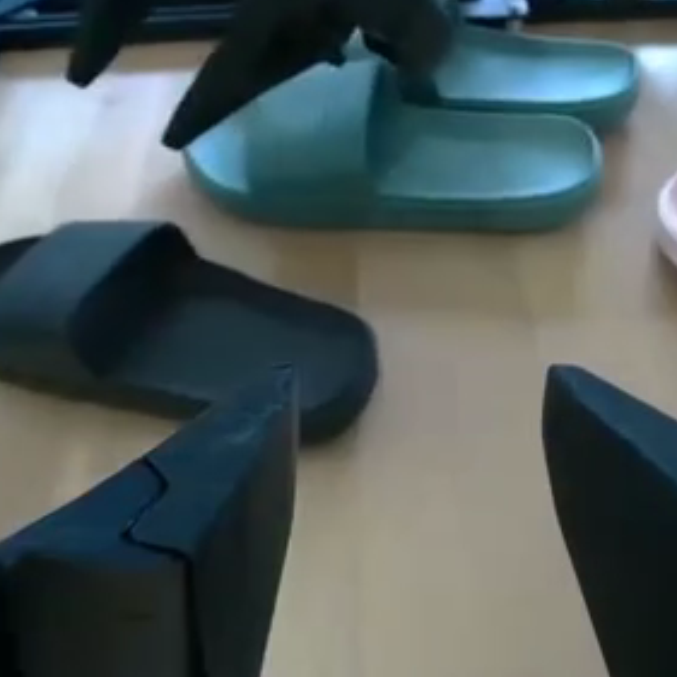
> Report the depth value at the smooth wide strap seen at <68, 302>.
Approx. 36.6 centimetres
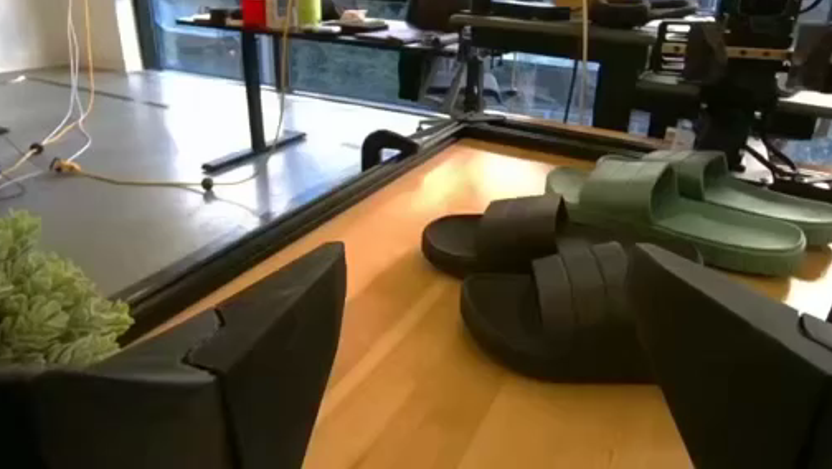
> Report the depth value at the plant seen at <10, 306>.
Approx. 21.6 centimetres
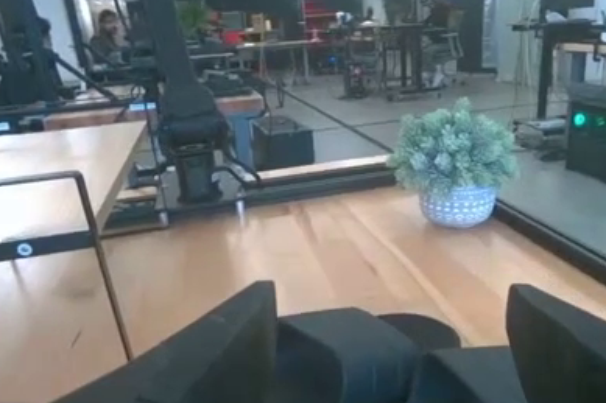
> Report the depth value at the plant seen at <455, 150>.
Approx. 57.2 centimetres
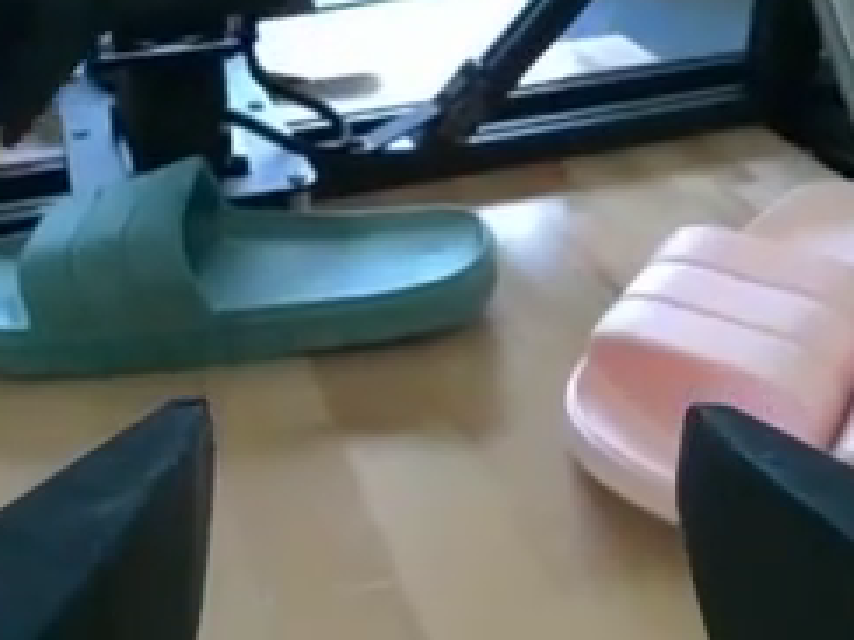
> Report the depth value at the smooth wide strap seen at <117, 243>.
Approx. 48.3 centimetres
